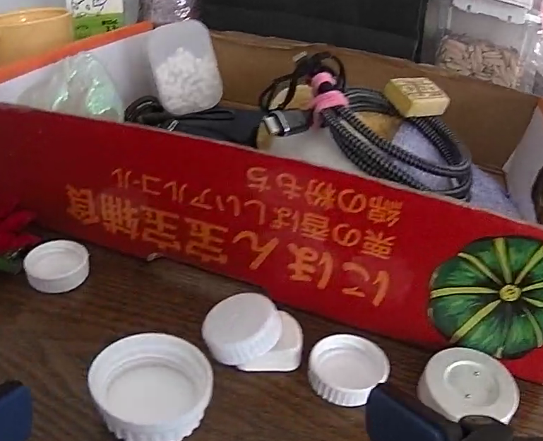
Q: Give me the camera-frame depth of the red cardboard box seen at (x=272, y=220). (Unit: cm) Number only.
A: 20.3
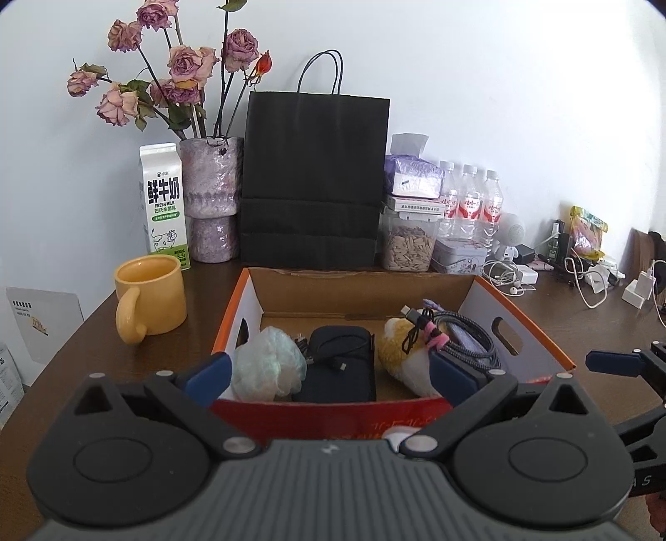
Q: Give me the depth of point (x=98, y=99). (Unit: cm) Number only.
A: 48.6
